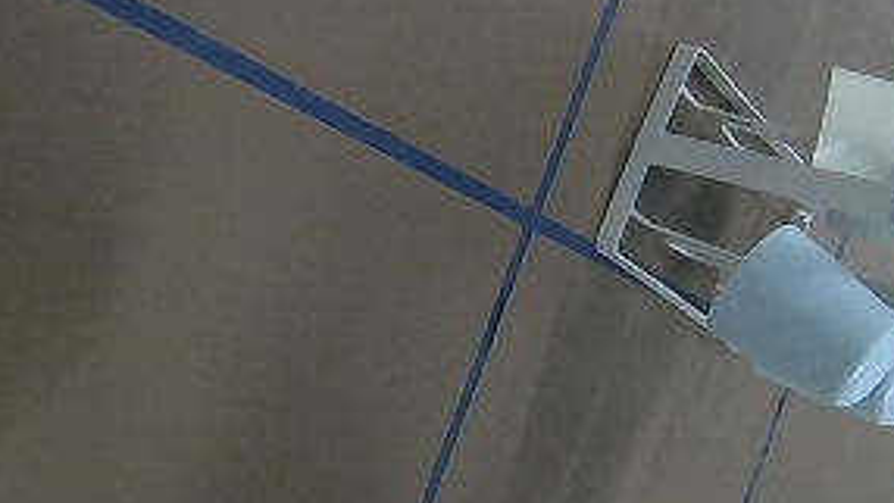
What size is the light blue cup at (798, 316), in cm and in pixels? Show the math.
Physical size ≈ 9.7 cm
Endpoints: (738, 264), (877, 385)
Size in pixels = √((877 - 738)² + (385 - 264)²) = 184 px
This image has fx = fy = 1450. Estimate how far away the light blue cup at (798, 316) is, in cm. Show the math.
Depth = focal length × physical size / size in pixels = 1450 × 9.7 / 184 = 76.4 cm
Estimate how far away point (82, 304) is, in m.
0.58
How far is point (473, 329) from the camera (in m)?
0.78
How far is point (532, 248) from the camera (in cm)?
79.7
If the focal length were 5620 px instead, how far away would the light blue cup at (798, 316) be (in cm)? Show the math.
Depth = focal length × physical size / size in pixels = 5620 × 9.7 / 184 = 296.3 cm
